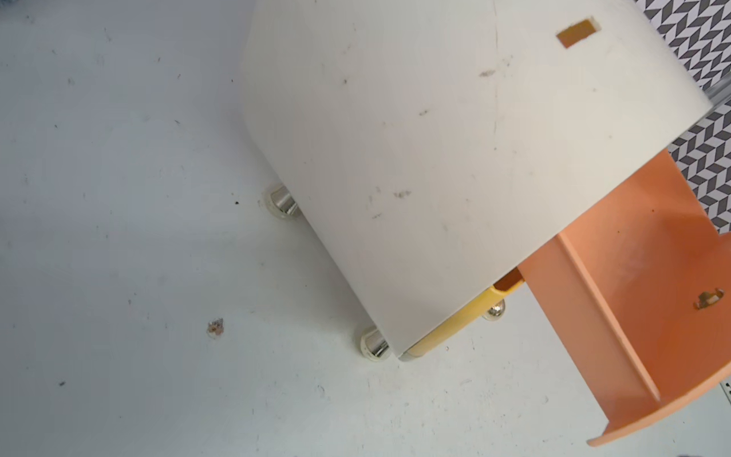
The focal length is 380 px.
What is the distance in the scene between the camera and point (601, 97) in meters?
0.14

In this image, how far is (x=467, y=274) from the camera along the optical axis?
0.16m

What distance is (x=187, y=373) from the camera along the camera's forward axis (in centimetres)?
26.3

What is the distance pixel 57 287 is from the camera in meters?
0.27

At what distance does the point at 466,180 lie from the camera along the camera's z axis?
0.15m

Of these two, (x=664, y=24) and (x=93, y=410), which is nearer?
(x=93, y=410)

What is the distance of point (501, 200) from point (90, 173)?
27.1 cm

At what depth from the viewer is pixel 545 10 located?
14.7 cm

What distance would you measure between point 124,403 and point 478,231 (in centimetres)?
21.6

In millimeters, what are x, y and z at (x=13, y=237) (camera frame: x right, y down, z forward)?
(-183, 6, 270)

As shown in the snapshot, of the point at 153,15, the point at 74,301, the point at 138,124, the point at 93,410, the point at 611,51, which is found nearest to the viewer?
the point at 611,51

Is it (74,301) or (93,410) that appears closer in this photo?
(93,410)

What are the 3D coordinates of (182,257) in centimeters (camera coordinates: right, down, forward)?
(-11.4, 2.0, 29.5)

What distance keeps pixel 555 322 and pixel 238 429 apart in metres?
0.20

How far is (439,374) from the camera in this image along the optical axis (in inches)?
12.71

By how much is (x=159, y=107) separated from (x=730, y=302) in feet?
1.29

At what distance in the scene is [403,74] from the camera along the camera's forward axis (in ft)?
0.53

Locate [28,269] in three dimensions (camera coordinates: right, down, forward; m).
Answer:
(-0.174, 0.022, 0.265)

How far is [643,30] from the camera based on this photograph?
15.7 cm

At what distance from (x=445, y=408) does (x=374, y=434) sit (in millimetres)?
66

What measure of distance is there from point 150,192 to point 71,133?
0.176 ft

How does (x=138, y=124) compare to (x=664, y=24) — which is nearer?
(x=138, y=124)

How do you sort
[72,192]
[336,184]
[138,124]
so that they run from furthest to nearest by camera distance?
[138,124] → [72,192] → [336,184]
